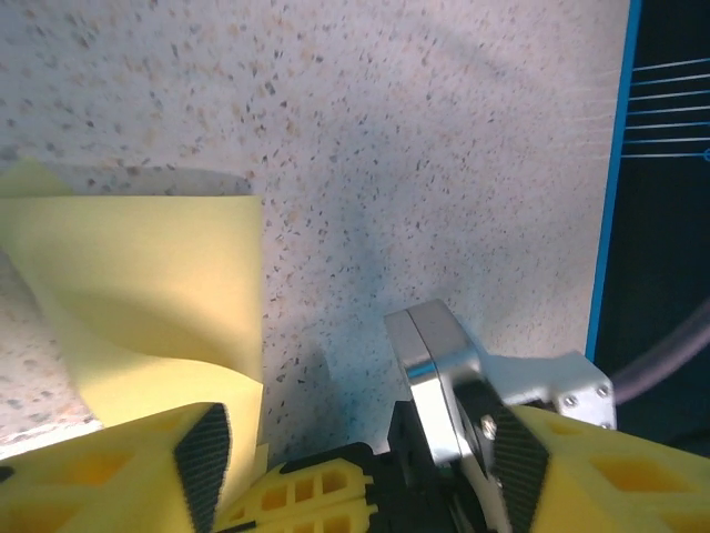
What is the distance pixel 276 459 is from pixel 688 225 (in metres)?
0.573

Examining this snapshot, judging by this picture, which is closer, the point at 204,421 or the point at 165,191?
the point at 204,421

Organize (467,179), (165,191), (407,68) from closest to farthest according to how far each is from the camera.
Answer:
1. (165,191)
2. (407,68)
3. (467,179)

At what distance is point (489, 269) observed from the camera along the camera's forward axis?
12.30 inches

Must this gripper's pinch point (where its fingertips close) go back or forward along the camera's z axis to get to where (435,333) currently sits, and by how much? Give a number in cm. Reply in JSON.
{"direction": "forward", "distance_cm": 4.8}

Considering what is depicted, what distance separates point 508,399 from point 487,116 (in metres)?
0.212

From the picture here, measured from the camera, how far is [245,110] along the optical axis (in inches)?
5.95

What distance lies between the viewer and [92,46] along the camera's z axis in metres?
0.115

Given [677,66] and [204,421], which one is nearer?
[204,421]

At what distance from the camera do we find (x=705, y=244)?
1.691 feet

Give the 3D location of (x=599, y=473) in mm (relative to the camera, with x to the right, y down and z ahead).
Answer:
(38, 33, 67)

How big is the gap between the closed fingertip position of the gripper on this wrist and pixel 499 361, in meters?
0.055

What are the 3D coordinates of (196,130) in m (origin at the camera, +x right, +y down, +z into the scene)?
(-0.051, -0.044, 0.139)

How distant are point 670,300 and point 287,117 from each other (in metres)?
0.575

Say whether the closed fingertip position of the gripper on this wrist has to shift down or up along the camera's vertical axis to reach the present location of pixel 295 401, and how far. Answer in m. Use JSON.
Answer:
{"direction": "down", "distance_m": 0.025}

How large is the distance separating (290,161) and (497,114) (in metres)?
0.180

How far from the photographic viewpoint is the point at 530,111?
0.327 meters

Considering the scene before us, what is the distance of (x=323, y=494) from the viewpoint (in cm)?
15.9

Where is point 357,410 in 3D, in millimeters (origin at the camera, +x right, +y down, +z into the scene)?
(1, 74, 222)

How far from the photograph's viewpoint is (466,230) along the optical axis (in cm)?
28.0

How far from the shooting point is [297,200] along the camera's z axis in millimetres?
174

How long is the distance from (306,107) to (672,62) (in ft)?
1.856

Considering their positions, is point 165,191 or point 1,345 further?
point 165,191

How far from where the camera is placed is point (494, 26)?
0.269m

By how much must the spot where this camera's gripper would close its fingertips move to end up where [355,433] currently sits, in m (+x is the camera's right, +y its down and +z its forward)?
(-0.001, 0.053, 0.130)

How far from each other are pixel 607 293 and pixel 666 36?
12.81 inches

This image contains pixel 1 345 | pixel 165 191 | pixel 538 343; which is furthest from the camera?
pixel 538 343
